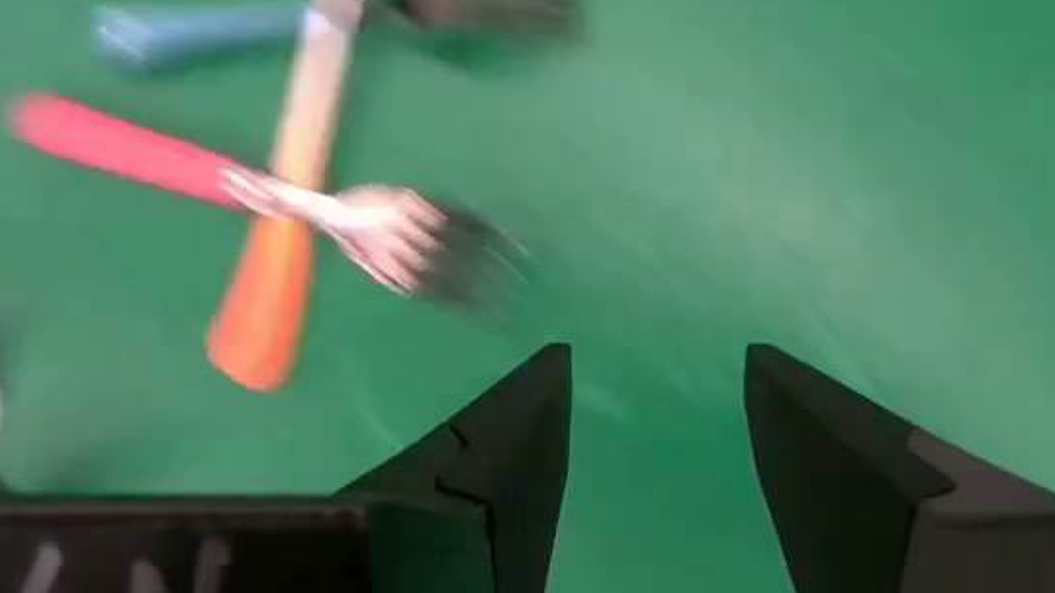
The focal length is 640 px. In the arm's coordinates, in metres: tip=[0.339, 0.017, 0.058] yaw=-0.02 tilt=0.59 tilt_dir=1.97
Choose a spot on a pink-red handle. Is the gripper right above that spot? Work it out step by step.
Pink-red handle: pixel (63, 126)
Spot straight below the gripper: (700, 371)
Error right in the image ≈ -0.222 m
Error up in the image ≈ 0.086 m
Image right, in the arm's axes = (cos(yaw), sin(yaw)) = (cos(-0.02), sin(-0.02)) = (1.000, -0.020)
Image up, in the arm's axes = (-sin(yaw), cos(yaw)) = (0.020, 1.000)
Move = error right · image right + error up · image up = -0.222 · (1.000, -0.020) + 0.086 · (0.020, 1.000) = (-0.220, 0.090) m
Target = tip + move = (0.339, 0.017) + (-0.220, 0.090) = (0.119, 0.107) m
Length of the move = √((-0.220)² + 0.090²) = 0.238 m
Lined up (within 0.02 m)? 0.238 ≥ 0.02, so no
